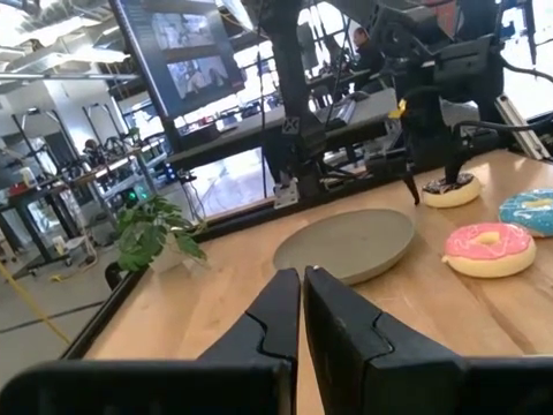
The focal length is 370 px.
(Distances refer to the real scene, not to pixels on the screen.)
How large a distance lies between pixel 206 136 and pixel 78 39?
13.265 ft

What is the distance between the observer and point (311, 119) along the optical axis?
2.290 ft

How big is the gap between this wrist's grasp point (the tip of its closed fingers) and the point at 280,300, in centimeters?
2.8

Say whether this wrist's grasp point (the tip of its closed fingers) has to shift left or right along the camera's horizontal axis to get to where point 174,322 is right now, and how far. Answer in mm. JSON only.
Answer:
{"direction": "left", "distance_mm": 145}

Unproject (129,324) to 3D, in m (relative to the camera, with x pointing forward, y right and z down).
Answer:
(0.540, -0.218, 0.173)

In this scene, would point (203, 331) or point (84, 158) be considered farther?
point (84, 158)

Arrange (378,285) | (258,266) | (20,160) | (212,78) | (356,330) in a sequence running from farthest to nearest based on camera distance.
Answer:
1. (20,160)
2. (212,78)
3. (258,266)
4. (378,285)
5. (356,330)

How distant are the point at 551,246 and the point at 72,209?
3.956m

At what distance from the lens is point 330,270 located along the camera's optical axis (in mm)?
484

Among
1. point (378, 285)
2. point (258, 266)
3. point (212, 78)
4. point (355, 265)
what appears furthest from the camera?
point (212, 78)

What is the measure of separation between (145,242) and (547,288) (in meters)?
0.549

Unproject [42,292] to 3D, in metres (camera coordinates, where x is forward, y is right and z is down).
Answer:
(3.115, -2.027, 0.732)

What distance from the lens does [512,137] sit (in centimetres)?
68.0

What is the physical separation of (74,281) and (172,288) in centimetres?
298.6

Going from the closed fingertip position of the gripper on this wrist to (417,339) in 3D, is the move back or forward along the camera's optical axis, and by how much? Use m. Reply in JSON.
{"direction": "back", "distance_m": 0.045}

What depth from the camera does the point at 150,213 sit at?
0.678m

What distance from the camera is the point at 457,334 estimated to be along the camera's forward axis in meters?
0.323

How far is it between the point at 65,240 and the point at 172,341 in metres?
3.723

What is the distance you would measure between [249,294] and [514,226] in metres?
0.324

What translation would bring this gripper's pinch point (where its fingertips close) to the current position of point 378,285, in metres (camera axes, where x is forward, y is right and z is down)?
(0.321, 0.110, 0.069)

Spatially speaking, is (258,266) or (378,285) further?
(258,266)

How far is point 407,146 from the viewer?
1.805 ft

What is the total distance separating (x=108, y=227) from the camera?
3.740 metres

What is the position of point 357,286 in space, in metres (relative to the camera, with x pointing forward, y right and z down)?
(0.440, 0.095, 0.093)

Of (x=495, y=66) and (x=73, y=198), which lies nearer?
(x=495, y=66)

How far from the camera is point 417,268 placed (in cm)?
43.7

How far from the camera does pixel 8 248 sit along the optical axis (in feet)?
12.154
